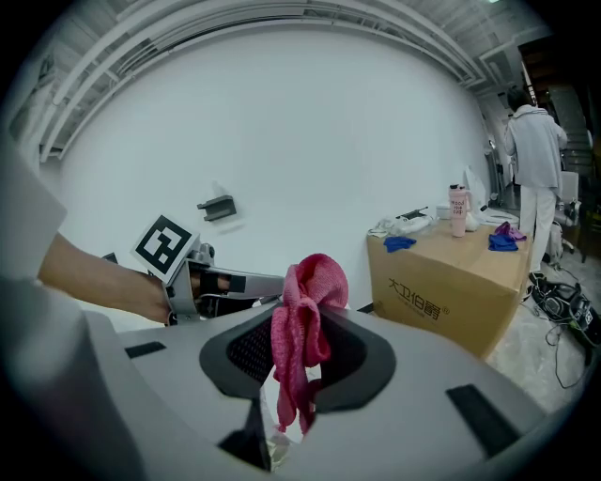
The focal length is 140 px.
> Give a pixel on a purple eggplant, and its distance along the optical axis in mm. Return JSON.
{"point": null, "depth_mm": null}
> Tell me the distance from the viewpoint to the pink cloth. Use mm. Return JSON.
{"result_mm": 78}
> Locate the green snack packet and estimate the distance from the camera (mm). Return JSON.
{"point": null, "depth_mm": null}
